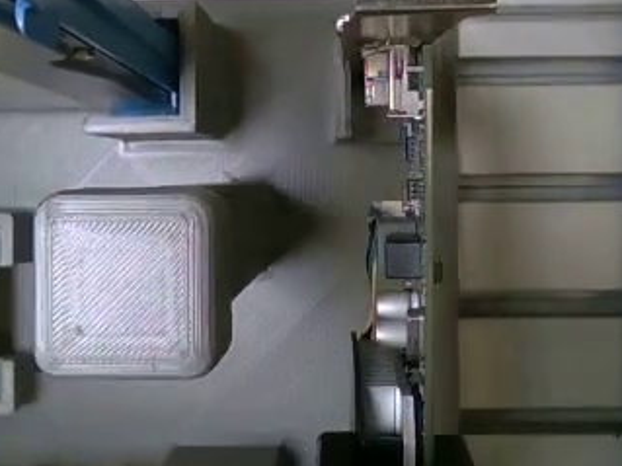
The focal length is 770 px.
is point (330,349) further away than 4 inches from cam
Yes
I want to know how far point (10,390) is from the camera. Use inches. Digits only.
9.5
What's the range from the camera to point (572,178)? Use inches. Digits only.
9.7
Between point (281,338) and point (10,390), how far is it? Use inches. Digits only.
3.3
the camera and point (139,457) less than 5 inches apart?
No
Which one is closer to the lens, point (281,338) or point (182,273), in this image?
point (182,273)
